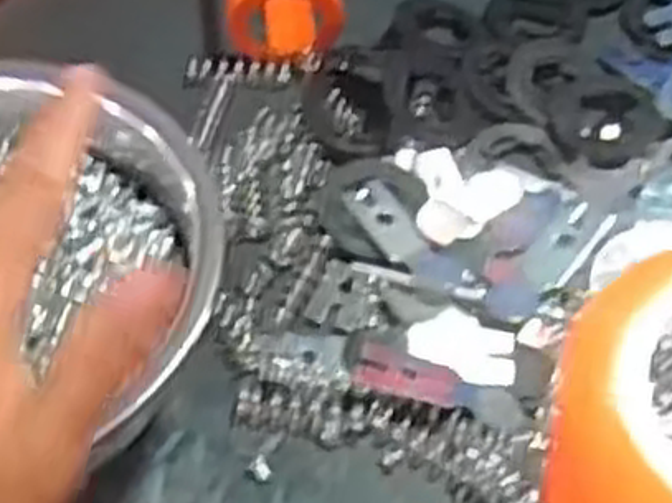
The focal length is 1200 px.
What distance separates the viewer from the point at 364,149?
1.727 feet

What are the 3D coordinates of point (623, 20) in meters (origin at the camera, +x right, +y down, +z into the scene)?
(0.138, -0.111, 0.579)

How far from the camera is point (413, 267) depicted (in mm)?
482

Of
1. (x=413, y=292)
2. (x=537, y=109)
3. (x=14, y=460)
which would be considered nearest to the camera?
(x=14, y=460)

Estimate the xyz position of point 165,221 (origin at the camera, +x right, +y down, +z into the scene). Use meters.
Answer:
(-0.065, -0.011, 0.455)

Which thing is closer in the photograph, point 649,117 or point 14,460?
point 14,460

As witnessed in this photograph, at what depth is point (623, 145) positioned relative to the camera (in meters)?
0.523

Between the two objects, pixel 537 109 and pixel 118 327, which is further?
pixel 537 109

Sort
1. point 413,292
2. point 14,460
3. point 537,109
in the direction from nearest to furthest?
point 14,460
point 413,292
point 537,109

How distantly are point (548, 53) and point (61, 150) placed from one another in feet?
0.995

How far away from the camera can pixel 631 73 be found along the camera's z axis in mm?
539

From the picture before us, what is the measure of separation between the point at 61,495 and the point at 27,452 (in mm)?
14

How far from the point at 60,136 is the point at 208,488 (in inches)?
6.74

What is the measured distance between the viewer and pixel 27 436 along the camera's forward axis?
27.8cm

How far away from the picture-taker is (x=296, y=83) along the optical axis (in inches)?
21.93

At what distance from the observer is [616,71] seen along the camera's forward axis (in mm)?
542

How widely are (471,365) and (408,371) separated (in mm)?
26

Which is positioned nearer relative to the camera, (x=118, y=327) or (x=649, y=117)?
(x=118, y=327)

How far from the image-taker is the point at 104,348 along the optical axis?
284 millimetres

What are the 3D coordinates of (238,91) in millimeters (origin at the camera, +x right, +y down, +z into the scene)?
(-45, -75, 556)

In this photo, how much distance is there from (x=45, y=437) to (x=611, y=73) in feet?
1.136

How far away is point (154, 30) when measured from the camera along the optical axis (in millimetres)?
582

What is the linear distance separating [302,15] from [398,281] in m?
0.169
